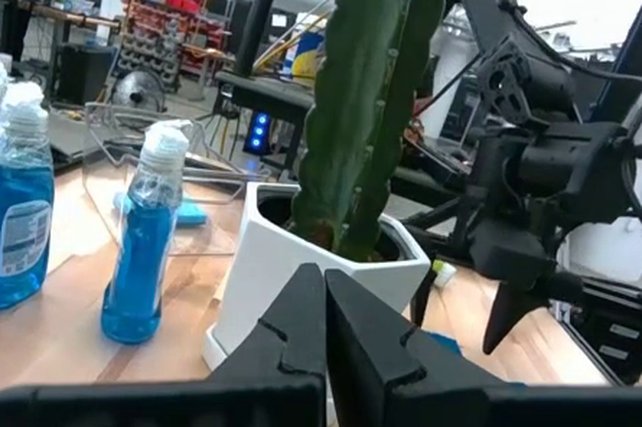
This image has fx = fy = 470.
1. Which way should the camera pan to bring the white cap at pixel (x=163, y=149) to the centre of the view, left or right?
Left.
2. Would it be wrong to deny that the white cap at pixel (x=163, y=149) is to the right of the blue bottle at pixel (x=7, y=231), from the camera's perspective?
Yes.
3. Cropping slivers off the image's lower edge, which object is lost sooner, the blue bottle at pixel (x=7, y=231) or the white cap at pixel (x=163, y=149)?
The blue bottle.
